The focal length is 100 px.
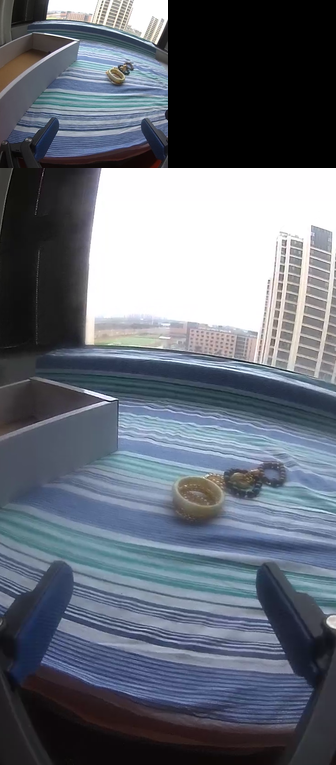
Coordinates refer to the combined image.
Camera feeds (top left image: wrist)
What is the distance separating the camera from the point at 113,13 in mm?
678

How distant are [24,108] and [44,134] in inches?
6.80

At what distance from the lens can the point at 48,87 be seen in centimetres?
29.4

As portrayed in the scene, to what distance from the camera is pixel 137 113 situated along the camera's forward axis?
0.849 ft

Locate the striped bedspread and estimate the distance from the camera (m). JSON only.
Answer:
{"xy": [100, 106], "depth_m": 0.267}

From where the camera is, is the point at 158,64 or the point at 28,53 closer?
the point at 28,53

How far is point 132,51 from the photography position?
0.71 m

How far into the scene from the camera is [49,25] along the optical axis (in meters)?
0.61

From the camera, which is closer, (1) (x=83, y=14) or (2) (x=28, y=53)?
(2) (x=28, y=53)

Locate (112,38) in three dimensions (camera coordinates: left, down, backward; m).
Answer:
(-0.206, -0.355, -0.688)

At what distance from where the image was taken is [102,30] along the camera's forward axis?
0.66 metres

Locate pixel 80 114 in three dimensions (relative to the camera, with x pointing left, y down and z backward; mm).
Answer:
(10, 77, -239)

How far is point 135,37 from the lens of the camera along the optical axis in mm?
727

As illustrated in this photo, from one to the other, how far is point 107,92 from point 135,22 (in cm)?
84.0

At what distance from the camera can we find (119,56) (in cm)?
56.4

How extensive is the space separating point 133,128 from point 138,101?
113mm

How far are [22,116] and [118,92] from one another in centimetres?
30.0

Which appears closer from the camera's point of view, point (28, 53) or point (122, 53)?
point (28, 53)
